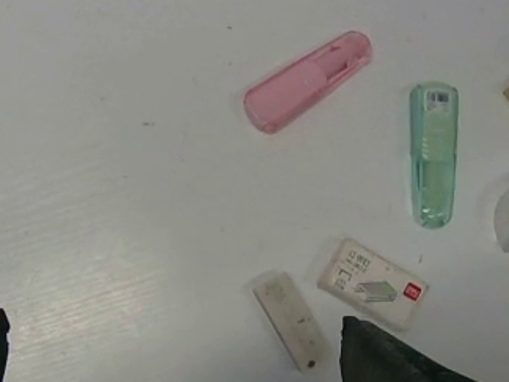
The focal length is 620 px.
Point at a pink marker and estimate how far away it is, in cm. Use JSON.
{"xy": [294, 88], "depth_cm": 35.4}
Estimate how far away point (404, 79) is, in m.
0.370
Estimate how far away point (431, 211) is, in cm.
35.4
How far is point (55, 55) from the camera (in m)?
0.363
